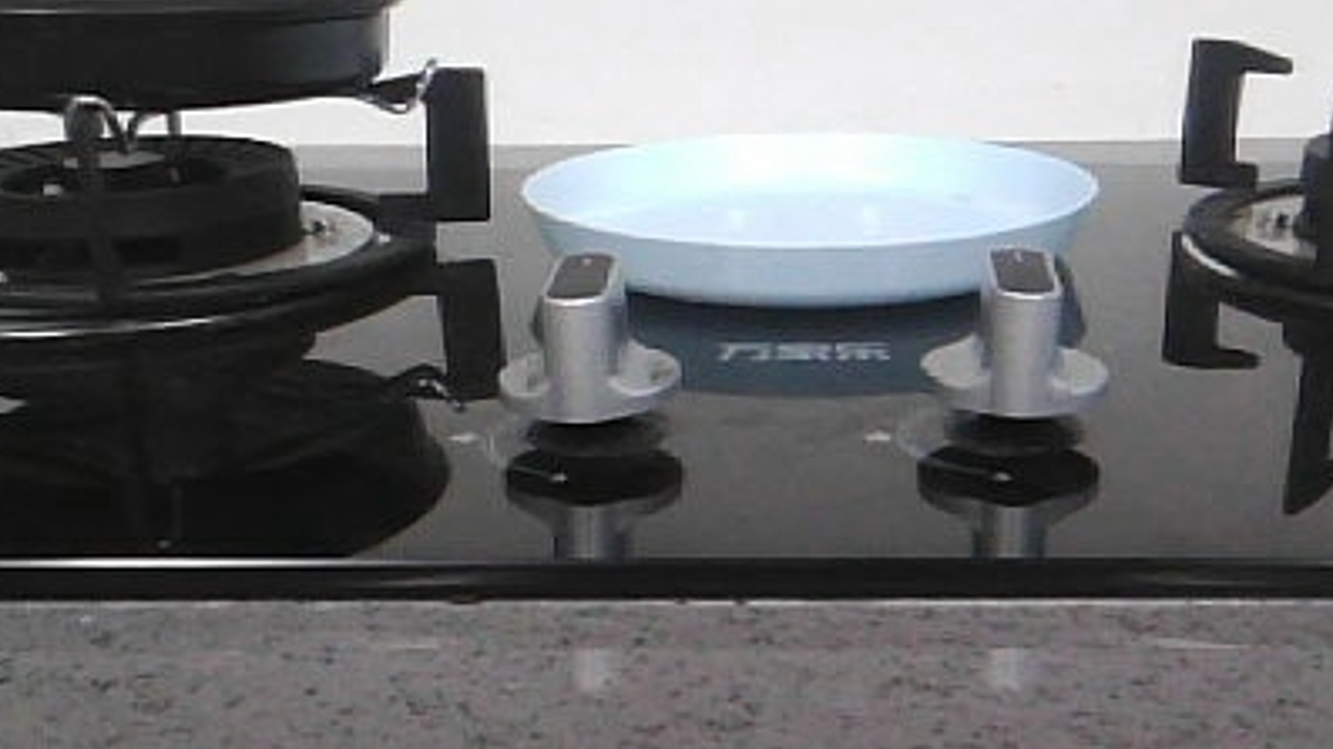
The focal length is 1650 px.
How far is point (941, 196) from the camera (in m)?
0.59
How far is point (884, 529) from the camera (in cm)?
86.0
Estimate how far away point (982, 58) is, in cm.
76.9
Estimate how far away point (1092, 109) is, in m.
0.77
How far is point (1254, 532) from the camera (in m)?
0.85
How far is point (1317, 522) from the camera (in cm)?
84.9
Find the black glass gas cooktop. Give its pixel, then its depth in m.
(800, 455), 0.849 m
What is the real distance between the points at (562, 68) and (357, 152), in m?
0.11
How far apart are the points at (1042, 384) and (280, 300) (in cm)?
23.7
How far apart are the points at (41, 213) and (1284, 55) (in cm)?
55.6
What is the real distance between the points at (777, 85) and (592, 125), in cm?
9.0
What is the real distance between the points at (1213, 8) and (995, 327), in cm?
49.6
